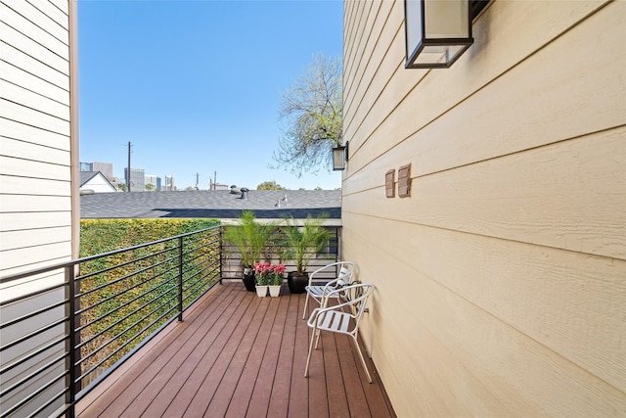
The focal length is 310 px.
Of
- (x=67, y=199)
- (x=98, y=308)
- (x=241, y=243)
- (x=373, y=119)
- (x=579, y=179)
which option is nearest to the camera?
(x=579, y=179)

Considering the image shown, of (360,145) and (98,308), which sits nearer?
(360,145)

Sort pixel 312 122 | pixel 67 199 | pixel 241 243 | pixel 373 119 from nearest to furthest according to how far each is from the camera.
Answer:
pixel 373 119
pixel 67 199
pixel 241 243
pixel 312 122

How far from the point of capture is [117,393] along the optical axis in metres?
2.02

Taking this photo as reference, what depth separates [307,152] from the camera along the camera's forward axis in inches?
343

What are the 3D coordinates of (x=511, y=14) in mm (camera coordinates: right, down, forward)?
(509, -501, 797)

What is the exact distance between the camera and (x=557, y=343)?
64 cm

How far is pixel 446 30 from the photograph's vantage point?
910 millimetres

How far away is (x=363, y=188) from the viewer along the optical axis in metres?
2.98

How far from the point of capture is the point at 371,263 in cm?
261

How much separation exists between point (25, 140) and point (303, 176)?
22.5ft

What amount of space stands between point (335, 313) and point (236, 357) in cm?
90

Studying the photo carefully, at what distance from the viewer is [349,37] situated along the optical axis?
4055mm

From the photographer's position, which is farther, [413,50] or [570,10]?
[413,50]

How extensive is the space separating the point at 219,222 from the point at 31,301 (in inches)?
151

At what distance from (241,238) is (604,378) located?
4468 mm

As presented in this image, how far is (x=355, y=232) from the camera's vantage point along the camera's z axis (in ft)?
11.3

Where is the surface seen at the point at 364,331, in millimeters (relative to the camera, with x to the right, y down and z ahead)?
(469, 1118, 2832)

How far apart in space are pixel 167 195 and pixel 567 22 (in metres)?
11.4

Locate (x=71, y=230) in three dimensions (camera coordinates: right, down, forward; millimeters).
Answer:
(-2364, 211, 3037)

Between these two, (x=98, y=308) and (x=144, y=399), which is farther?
(x=98, y=308)

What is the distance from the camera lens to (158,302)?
7.00 m

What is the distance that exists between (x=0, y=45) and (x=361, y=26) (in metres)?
2.98
